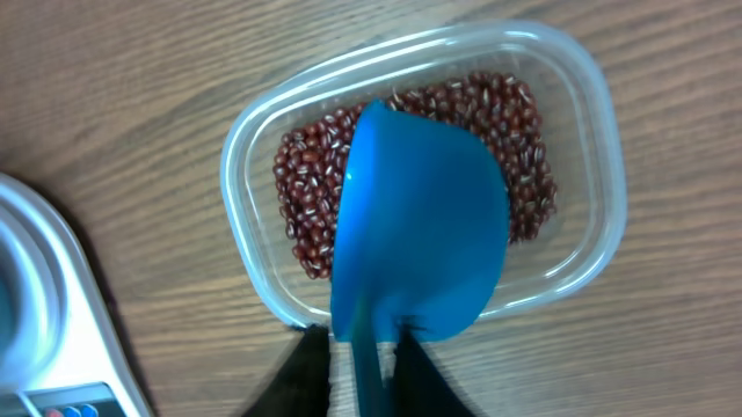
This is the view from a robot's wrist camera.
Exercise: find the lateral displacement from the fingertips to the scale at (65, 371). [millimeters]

left 208 millimeters

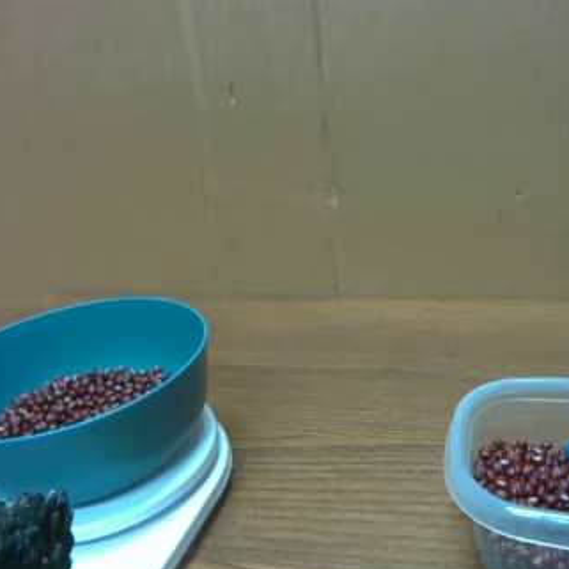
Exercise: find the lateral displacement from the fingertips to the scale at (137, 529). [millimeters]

left 122 millimeters

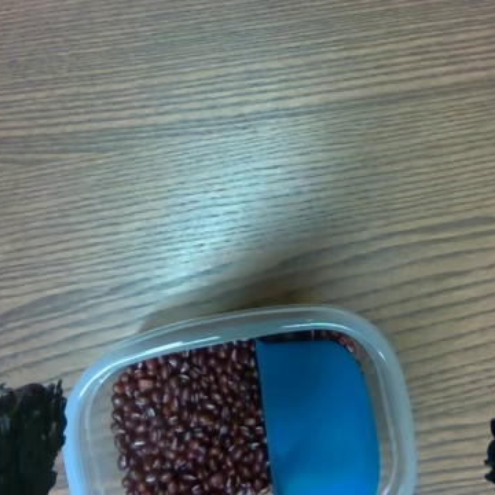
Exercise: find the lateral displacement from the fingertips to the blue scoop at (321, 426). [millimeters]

right 15 millimeters

